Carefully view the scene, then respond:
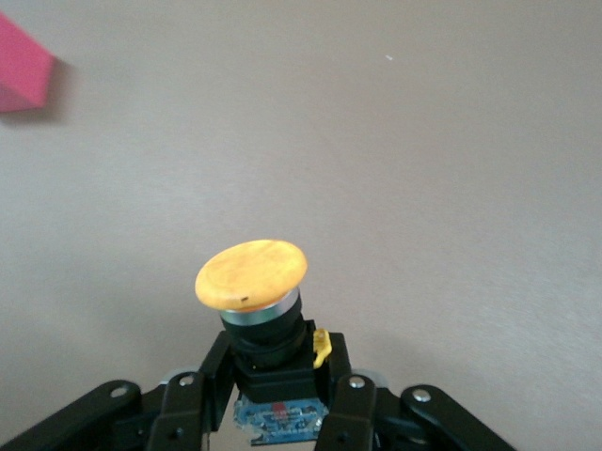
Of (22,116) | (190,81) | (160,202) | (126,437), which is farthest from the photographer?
(22,116)

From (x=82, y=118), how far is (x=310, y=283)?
0.254 meters

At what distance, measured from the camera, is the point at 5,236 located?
1.012 feet

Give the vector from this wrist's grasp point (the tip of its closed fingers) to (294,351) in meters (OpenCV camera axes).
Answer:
(0.007, -0.019, -0.036)

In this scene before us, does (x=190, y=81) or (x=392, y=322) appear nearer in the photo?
(x=392, y=322)

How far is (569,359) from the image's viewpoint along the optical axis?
211 millimetres

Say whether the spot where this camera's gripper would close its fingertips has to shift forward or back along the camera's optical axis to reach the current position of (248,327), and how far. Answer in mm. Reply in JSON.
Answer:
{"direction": "back", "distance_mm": 47}

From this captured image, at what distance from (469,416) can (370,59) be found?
0.258 m

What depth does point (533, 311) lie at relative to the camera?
0.220 m

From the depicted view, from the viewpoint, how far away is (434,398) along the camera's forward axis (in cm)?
10.6

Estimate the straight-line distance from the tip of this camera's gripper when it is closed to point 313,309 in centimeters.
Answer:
8.3

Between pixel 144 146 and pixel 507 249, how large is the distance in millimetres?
285

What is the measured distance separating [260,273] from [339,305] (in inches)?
5.39

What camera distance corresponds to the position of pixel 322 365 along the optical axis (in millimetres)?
131

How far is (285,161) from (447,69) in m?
0.137

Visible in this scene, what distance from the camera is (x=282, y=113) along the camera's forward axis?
0.285 metres

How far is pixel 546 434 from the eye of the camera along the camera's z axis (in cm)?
20.5

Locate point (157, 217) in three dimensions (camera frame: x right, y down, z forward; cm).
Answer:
(-11.5, -0.9, 28.5)

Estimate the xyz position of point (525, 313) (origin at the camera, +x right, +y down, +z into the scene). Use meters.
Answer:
(0.135, 0.051, 0.221)

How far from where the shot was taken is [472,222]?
23.9 centimetres

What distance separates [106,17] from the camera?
345mm

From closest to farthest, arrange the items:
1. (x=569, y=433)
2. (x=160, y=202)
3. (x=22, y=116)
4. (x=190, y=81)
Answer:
1. (x=569, y=433)
2. (x=160, y=202)
3. (x=190, y=81)
4. (x=22, y=116)

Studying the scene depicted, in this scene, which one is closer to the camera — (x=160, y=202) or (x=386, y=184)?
(x=386, y=184)

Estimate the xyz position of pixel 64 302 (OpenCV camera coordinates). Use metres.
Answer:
(-0.188, 0.057, 0.283)

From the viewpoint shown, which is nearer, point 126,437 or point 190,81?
point 126,437

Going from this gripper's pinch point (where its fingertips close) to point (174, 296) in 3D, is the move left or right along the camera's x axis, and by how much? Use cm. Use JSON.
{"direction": "left", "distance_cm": 8.5}

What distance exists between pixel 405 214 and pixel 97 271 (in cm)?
23.8
